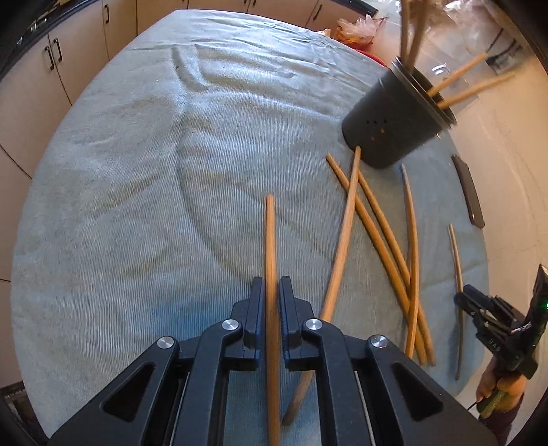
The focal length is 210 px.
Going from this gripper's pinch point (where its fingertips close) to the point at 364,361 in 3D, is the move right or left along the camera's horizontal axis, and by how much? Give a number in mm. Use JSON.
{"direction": "right", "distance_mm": 34}

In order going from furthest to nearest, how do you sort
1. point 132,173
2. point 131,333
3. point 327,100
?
point 327,100 > point 132,173 > point 131,333

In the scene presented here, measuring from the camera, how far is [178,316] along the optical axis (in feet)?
0.353

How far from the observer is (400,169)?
216 mm

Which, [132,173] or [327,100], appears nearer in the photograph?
[132,173]

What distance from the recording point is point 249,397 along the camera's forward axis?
103mm

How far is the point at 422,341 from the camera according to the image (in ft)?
0.503

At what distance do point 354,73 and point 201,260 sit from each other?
0.369m

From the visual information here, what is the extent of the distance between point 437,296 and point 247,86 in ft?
1.017

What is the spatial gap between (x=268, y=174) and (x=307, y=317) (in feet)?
0.347

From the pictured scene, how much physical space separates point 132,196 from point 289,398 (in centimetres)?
17.3

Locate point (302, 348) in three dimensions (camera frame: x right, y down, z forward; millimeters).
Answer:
(11, 44, 69)

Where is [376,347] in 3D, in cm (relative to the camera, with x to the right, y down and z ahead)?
(3.7, 4.2, 6.0)

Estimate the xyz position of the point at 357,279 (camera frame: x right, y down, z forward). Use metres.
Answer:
(0.065, 0.039, 0.152)

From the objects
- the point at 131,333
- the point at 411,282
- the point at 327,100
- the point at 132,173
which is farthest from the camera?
the point at 327,100

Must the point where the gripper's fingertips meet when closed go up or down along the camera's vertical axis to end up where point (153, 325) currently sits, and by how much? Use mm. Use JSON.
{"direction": "down", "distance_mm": 22}

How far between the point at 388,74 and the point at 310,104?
0.093 m

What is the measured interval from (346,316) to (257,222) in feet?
0.309

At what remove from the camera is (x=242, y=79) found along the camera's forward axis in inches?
7.03

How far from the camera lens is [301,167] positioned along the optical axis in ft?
0.540

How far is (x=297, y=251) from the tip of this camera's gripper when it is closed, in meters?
0.028

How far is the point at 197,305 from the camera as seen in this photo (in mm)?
113

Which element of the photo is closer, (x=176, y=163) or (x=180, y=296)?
(x=180, y=296)

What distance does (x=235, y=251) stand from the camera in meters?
0.130

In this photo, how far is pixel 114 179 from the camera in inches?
4.54

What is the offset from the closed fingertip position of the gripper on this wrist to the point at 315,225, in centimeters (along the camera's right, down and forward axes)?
(3.2, -3.8, 2.3)
